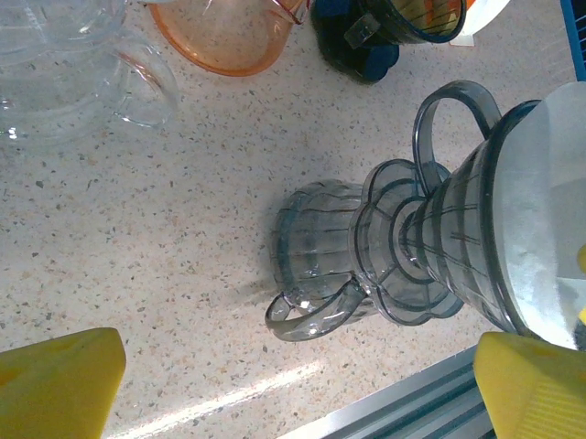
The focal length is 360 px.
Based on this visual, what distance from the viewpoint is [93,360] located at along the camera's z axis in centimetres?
8.2

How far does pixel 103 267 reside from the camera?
0.212m

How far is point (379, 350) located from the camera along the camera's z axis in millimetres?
303

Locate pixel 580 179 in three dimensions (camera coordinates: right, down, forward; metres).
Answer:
(0.084, -0.011, 0.103)

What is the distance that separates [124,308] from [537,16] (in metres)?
0.670

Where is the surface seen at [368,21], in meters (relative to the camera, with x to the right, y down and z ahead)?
(0.053, -0.138, 0.246)

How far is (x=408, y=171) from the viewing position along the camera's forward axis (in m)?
0.202

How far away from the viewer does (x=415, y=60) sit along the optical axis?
37.7cm

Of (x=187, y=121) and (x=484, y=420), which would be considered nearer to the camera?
(x=187, y=121)

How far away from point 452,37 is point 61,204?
0.299 m

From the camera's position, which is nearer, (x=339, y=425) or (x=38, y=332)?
(x=38, y=332)

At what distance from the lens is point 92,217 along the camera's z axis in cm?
21.3

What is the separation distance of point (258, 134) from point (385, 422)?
25.9 centimetres

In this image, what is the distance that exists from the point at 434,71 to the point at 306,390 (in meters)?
0.349

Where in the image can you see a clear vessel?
(55, 64)

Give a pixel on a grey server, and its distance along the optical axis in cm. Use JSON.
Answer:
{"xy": [316, 241], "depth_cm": 22.3}

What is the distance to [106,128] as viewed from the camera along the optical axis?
0.223 meters

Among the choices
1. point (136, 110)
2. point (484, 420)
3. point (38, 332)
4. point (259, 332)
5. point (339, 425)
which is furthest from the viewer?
point (484, 420)

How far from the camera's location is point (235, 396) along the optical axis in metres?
0.239

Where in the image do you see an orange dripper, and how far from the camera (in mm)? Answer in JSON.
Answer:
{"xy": [224, 37], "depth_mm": 271}
